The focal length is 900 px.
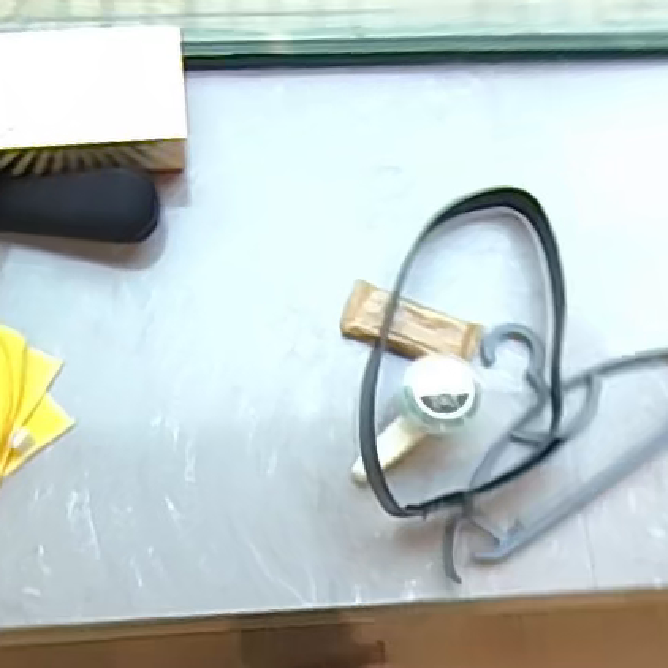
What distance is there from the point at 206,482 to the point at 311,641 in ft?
1.158

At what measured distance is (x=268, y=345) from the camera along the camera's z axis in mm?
935

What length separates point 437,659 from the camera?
1149mm

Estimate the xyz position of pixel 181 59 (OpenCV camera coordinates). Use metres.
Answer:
(-0.160, -0.286, 0.944)

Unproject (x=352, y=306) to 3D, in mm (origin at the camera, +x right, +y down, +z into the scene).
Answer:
(19, -29, 949)

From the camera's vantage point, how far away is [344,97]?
102.1 centimetres

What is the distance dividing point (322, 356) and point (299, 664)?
1.441 feet

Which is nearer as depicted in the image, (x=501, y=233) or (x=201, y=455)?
(x=201, y=455)

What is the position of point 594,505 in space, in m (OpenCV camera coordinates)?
(0.261, 0.173, 0.911)

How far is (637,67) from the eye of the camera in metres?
1.082

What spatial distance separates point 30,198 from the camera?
943mm

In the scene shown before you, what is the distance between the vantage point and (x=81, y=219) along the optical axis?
951 mm

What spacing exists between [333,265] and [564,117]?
0.319 metres

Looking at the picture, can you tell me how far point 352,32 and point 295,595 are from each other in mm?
652

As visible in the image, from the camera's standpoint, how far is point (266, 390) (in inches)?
36.26

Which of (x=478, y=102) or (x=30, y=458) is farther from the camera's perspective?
(x=478, y=102)

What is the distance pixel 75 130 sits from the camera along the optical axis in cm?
92.8

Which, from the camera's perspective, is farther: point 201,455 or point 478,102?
point 478,102

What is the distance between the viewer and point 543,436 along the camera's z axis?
0.918 metres

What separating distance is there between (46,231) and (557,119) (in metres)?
0.580

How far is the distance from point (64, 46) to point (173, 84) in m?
0.124
